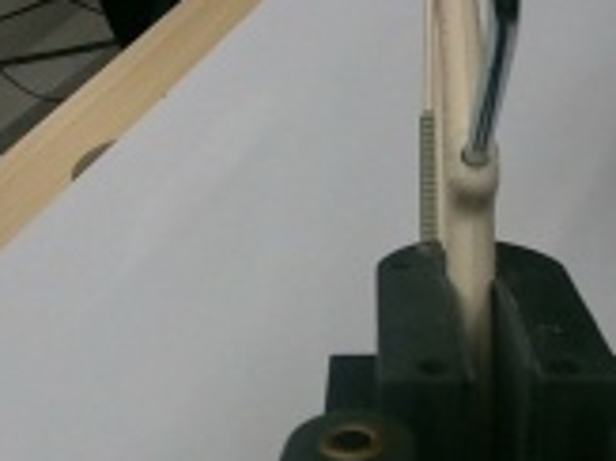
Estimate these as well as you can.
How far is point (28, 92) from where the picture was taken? 181.3 centimetres
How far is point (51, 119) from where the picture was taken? 57.4 centimetres
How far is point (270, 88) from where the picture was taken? 50.6 centimetres
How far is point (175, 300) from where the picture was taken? 40.0 centimetres
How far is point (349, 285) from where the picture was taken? 38.2 centimetres
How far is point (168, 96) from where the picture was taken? 52.3 centimetres
